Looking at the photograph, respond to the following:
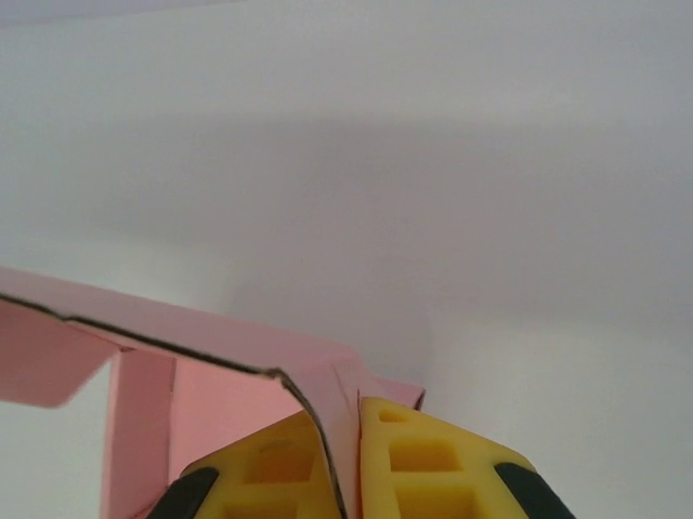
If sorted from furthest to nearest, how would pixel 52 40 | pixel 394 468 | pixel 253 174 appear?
pixel 52 40
pixel 253 174
pixel 394 468

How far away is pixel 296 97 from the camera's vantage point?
0.352 meters

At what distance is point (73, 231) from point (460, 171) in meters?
0.311

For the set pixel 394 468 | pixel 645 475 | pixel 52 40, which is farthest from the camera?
pixel 52 40

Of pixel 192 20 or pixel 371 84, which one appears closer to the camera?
pixel 371 84

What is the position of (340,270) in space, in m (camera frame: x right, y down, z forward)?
(-0.006, 0.008, 0.281)

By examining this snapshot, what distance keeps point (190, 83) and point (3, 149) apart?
0.197m

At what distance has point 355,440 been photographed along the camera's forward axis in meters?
0.072

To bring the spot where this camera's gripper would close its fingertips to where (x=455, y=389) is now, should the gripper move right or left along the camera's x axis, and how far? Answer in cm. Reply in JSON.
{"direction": "right", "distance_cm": 5.9}

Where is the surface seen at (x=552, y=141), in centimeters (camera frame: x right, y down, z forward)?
(13.9, -8.0, 28.6)

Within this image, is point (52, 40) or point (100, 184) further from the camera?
point (52, 40)

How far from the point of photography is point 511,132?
0.296 m

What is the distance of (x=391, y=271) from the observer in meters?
0.274

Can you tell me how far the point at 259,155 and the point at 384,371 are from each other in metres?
0.195

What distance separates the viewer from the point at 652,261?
24.3 centimetres

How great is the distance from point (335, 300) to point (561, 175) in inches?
6.64

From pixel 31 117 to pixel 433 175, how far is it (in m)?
0.402

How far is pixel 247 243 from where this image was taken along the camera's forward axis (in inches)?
12.00

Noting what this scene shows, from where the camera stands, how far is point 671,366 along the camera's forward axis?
8.66 inches

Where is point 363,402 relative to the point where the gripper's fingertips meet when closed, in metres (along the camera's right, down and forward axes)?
(0.002, -0.006, -0.006)

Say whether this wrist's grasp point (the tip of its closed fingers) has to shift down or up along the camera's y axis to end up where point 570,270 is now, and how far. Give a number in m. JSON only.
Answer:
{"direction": "up", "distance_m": 0.028}

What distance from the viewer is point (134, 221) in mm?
336

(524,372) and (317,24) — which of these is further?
(317,24)

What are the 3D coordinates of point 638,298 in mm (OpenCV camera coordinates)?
(163, 23, 236)

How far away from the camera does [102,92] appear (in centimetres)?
40.8

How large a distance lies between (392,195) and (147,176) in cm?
20.7

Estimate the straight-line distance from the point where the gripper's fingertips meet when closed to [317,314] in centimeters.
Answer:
18.0
